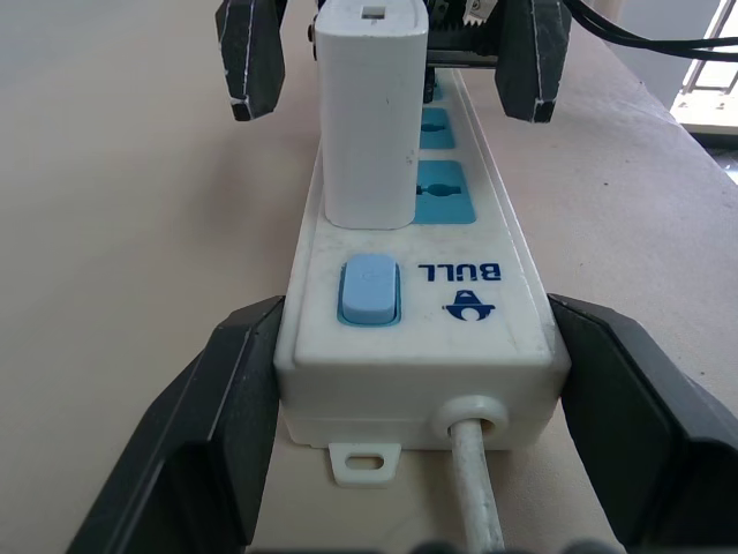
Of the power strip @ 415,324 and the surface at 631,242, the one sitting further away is the surface at 631,242.
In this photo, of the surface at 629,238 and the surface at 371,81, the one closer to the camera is the surface at 371,81.
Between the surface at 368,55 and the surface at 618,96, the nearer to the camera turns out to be the surface at 368,55.
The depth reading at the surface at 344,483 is 3.9 inches.
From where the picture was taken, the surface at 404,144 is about 4.0 inches away.
